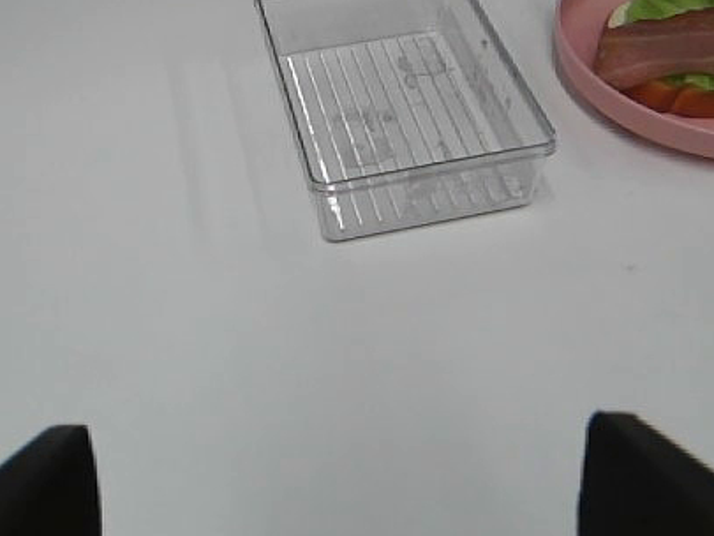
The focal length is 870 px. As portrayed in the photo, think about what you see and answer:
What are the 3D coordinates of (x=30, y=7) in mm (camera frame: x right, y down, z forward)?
(-236, -188, 624)

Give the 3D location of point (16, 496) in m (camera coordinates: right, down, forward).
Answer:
(-0.037, 0.025, 0.095)

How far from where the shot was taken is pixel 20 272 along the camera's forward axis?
0.466 metres

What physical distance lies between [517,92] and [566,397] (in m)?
0.178

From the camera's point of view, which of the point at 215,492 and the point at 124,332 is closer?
the point at 215,492

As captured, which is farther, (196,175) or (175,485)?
(196,175)

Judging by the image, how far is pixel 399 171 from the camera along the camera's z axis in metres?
0.447

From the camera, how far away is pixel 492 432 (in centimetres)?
40.3

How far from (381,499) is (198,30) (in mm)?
369

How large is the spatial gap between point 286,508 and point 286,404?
0.051 metres

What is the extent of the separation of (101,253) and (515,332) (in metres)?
0.226

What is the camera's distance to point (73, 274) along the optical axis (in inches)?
18.30

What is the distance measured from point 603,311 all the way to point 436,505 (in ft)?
0.455

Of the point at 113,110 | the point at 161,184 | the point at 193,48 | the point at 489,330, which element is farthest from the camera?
the point at 193,48

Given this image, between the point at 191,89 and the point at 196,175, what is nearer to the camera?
the point at 196,175

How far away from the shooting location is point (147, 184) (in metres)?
0.509

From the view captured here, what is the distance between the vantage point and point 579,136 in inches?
20.92

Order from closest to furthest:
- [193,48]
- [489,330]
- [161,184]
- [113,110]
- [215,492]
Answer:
[215,492], [489,330], [161,184], [113,110], [193,48]

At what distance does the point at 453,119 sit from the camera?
543mm

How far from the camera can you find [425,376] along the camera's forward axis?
1.386 feet

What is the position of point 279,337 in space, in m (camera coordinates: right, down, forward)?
(-0.039, 0.035, 0.437)

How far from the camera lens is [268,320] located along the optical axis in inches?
17.51

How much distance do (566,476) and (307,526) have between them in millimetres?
115
